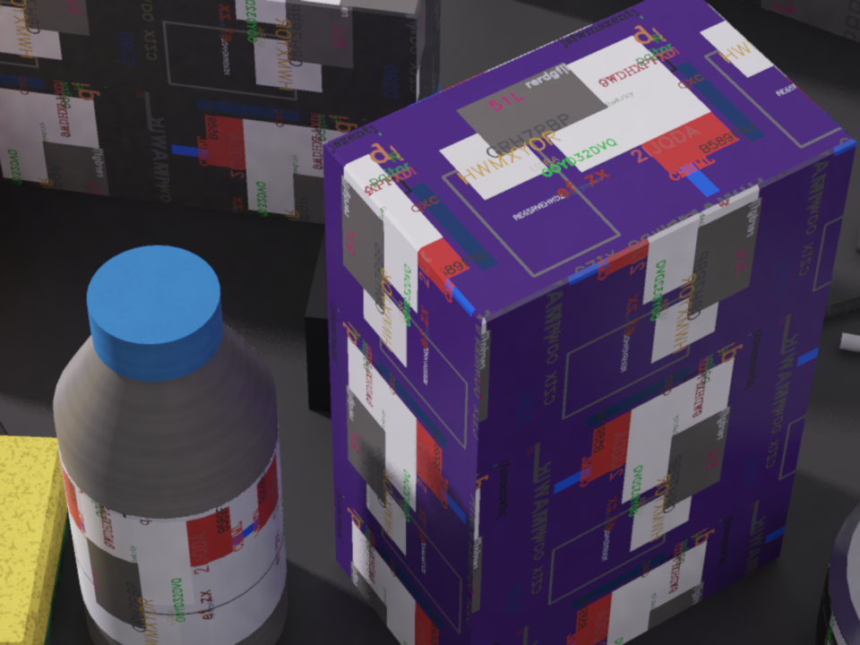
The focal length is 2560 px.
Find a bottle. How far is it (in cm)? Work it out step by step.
Pixel: (171, 462)
Edges: (59, 453), (278, 441)
Apparent span = √((278 - 59)² + (453 - 441)²) = 219 px
Real span ≈ 5.2 cm
Depth = focal length × real span / apparent span = 2560 × 5.2 / 219 = 60.8 cm
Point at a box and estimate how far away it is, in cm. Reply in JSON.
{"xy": [577, 331], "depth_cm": 55.1}
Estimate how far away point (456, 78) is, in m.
0.80
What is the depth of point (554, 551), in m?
0.61
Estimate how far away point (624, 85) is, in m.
0.57
